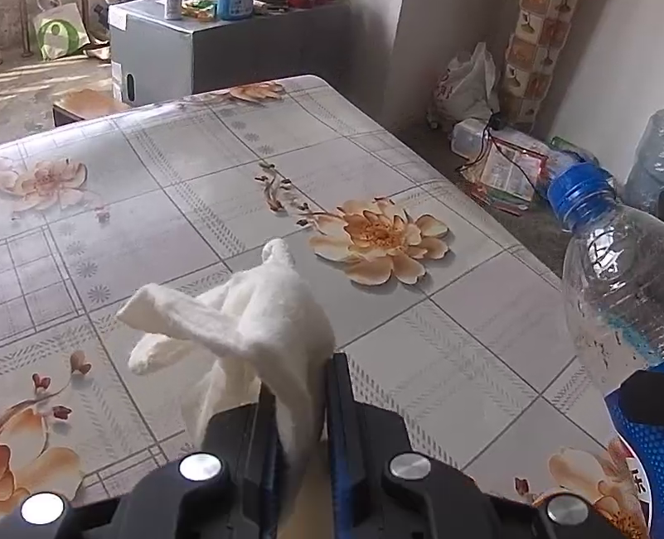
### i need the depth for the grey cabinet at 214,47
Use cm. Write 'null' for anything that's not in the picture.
The z-distance from the camera to the grey cabinet at 214,47 is 102cm.

